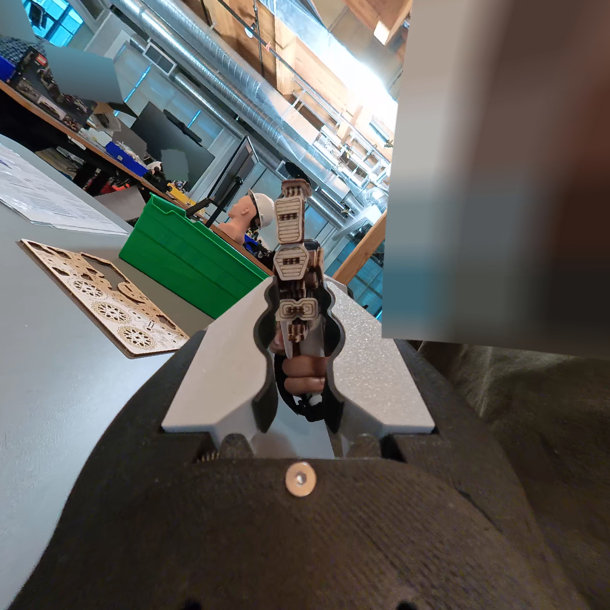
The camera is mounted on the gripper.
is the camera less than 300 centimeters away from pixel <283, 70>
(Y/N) N
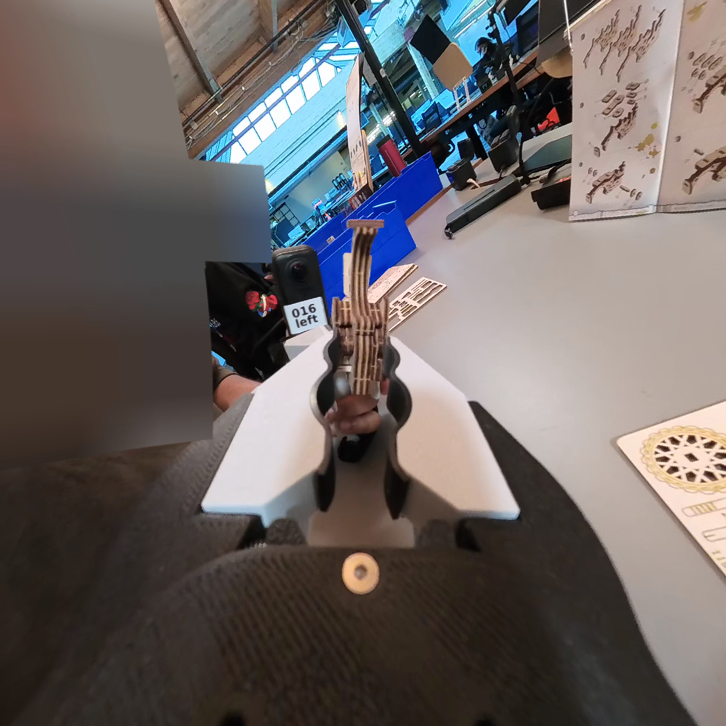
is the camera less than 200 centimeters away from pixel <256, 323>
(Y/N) Y
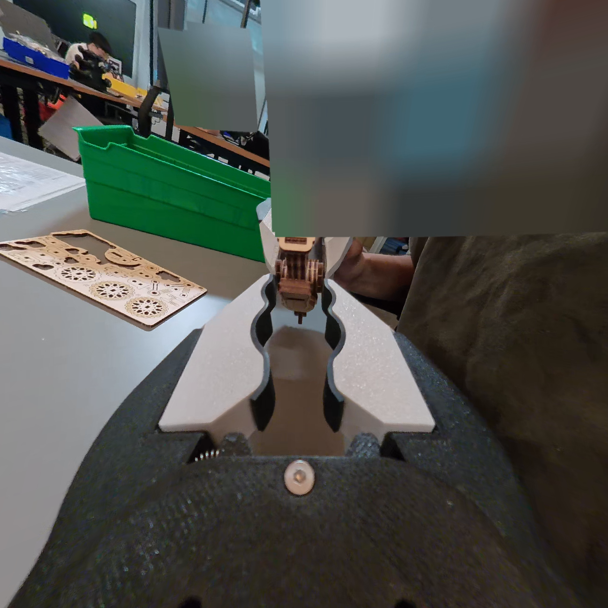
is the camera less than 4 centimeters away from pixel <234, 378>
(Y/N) N
